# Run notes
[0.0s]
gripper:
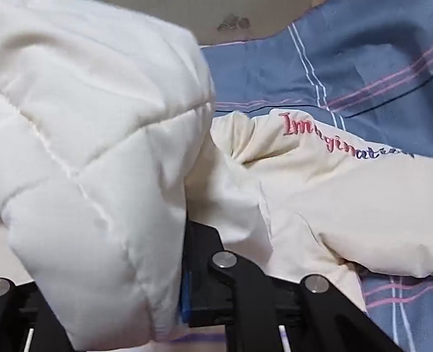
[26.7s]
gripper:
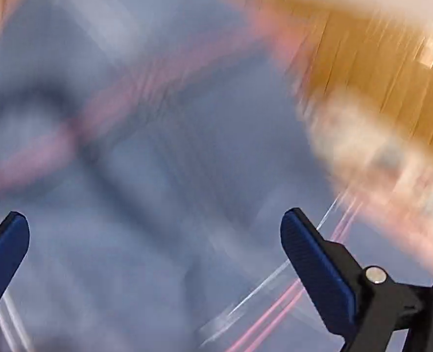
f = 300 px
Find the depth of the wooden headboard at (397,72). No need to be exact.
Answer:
Around 87 centimetres.
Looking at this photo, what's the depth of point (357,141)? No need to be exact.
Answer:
Somewhere near 79 centimetres.
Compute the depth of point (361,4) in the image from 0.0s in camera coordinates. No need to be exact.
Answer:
Estimated at 45 centimetres.
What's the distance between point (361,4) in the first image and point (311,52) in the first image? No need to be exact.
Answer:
Around 14 centimetres, point to point.
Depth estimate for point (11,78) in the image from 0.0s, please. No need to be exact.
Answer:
Approximately 6 centimetres.
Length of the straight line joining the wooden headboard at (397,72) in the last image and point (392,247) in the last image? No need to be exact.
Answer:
That's roughly 68 centimetres.
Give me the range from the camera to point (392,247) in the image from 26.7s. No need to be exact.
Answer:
47 centimetres, roughly.
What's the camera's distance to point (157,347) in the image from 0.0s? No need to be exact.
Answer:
I'd estimate 17 centimetres.
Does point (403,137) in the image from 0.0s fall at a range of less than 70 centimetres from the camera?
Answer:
yep
